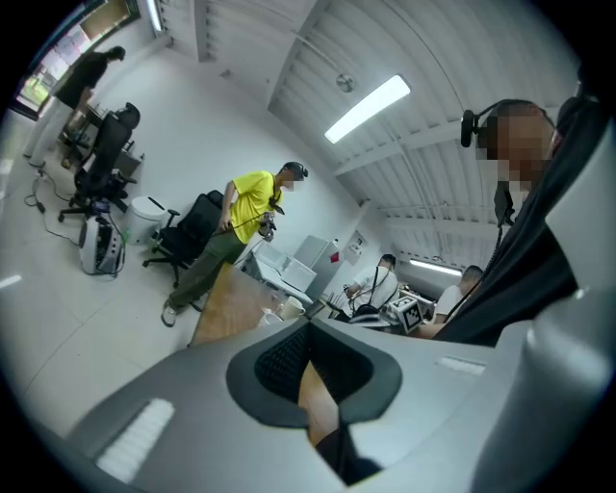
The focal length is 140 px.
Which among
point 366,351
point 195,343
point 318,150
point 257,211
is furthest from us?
point 318,150

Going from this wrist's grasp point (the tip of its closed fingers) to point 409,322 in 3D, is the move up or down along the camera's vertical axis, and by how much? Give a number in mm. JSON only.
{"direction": "down", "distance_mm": 137}

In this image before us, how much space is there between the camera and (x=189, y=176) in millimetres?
1626

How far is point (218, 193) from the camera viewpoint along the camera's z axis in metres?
1.708

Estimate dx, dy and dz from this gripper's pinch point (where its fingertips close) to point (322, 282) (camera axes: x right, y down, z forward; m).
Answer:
(0.231, 0.526, 2.022)

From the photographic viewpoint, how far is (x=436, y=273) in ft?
10.001

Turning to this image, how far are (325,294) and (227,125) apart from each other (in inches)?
132.35

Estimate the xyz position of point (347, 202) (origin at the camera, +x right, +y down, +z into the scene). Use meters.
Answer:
(0.840, -0.852, 2.860)

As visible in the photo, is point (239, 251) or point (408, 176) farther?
point (408, 176)

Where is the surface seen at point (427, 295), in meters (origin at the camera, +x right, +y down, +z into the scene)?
(3.563, 1.508, 3.429)

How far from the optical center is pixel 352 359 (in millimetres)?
67

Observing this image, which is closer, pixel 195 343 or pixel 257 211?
pixel 195 343

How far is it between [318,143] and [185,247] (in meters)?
2.680

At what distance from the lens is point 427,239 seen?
2.613m

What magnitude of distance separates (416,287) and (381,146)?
4.035m

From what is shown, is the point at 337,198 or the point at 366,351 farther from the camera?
the point at 337,198

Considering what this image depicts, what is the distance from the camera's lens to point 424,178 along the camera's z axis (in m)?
1.618

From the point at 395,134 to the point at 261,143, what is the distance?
193.8 centimetres

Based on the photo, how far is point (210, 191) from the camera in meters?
1.792

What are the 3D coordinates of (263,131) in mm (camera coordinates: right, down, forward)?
(-711, -1837, 1963)

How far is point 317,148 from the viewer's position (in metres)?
2.408

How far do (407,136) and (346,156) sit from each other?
1.141 meters

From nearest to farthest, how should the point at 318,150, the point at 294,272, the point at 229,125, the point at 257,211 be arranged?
1. the point at 257,211
2. the point at 294,272
3. the point at 229,125
4. the point at 318,150

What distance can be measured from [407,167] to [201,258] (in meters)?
2.677

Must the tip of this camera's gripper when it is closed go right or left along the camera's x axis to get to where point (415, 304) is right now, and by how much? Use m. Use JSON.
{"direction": "right", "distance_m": 0.262}

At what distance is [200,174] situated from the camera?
169.4cm

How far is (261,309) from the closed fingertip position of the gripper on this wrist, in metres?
0.629
